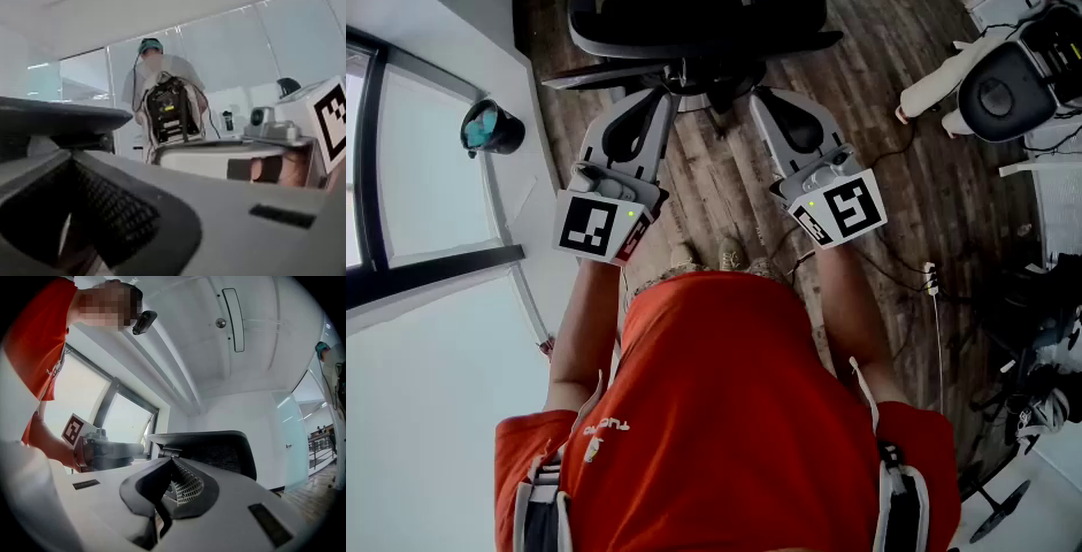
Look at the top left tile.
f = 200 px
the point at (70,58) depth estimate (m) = 2.91
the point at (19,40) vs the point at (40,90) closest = point at (19,40)
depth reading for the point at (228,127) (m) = 3.20
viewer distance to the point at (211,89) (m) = 3.06
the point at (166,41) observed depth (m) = 2.86
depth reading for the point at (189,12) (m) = 2.70
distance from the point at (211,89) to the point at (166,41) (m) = 0.95
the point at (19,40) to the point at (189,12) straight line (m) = 2.60
